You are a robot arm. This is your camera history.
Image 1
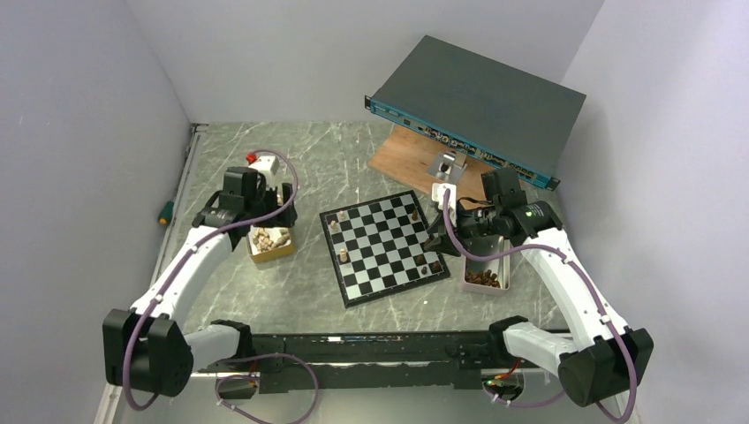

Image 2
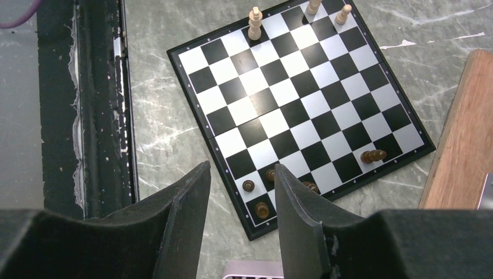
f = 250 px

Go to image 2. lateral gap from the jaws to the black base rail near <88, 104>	Left 8.9 in
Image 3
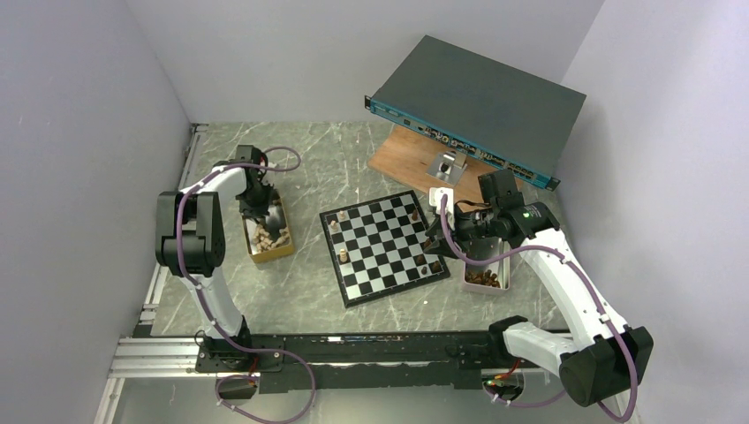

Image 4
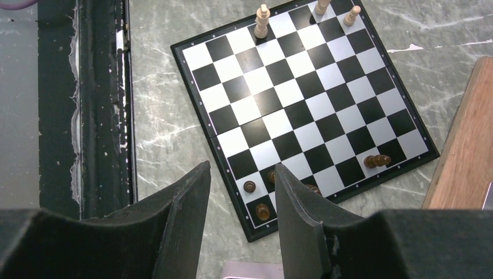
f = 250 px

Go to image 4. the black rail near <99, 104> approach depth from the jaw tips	7.0 in
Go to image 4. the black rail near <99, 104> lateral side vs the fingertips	Left
